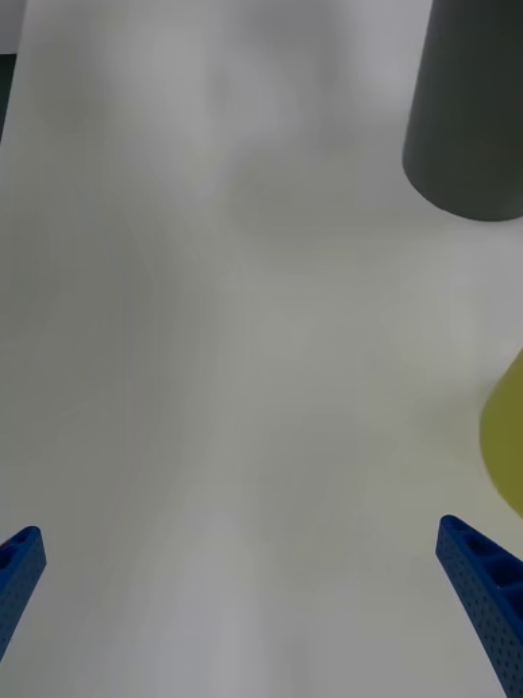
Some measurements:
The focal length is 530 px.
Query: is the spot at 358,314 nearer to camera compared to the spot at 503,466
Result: no
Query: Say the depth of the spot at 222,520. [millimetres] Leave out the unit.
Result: 389
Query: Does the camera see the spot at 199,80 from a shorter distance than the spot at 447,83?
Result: no
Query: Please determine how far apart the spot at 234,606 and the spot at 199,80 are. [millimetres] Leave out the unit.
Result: 580
